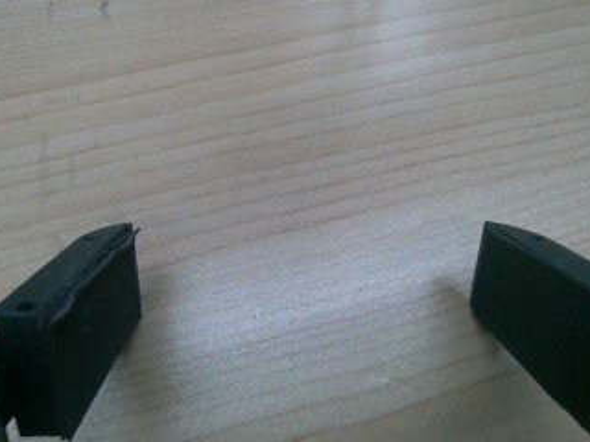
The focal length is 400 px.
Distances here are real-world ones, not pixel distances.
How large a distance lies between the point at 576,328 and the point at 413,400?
4.2 centimetres

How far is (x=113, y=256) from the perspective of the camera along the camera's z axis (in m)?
0.07

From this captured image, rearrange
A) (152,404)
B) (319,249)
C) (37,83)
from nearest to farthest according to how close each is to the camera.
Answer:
(152,404) < (319,249) < (37,83)

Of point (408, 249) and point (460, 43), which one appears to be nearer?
point (408, 249)

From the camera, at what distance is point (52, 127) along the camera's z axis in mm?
125

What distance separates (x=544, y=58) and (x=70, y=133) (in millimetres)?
167

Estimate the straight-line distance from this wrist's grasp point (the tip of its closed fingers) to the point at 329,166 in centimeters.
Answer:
2.8

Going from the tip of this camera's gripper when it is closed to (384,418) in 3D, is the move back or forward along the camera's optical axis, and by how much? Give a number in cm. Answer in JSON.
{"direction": "back", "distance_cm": 1.9}

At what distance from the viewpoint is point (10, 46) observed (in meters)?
0.14

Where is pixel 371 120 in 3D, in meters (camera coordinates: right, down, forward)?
(0.025, -0.033, 0.133)

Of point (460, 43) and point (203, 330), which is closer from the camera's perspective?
point (203, 330)

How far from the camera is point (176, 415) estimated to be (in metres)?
0.09

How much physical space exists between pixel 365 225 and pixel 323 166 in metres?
0.02

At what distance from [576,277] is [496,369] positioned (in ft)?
0.14

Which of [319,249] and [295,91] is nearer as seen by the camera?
[319,249]

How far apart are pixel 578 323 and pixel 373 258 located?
0.05m

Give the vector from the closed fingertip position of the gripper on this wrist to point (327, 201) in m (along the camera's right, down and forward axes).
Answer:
(0.009, -0.013, 0.006)

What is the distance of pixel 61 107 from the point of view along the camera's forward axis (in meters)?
0.13

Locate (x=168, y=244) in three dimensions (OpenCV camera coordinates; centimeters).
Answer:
(-3.6, 0.6, 11.0)

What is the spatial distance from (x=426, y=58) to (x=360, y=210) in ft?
0.23

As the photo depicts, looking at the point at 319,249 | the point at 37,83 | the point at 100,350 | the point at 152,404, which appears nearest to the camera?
the point at 100,350

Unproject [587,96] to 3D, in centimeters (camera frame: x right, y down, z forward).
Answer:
(9.8, -4.2, 14.2)

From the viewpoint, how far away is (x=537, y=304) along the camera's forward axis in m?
0.08

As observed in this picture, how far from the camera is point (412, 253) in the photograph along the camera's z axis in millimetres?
114

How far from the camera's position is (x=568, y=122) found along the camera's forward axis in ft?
0.45

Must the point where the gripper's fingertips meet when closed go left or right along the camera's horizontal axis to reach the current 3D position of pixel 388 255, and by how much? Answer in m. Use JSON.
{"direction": "right", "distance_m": 0.025}

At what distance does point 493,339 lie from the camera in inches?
4.13
